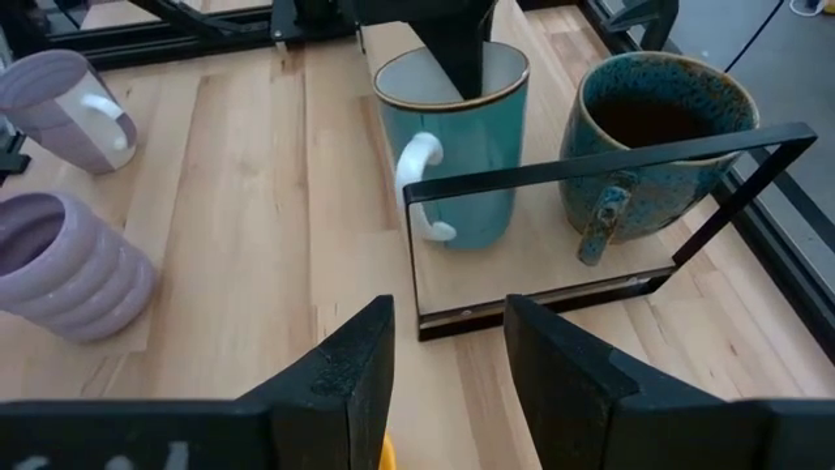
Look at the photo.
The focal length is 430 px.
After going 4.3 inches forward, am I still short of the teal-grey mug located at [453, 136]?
yes
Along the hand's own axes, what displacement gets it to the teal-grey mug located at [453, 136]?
0.4 inches to the right, then 1.0 inches up, then 5.6 inches forward
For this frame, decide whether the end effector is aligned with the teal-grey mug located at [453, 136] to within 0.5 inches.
no
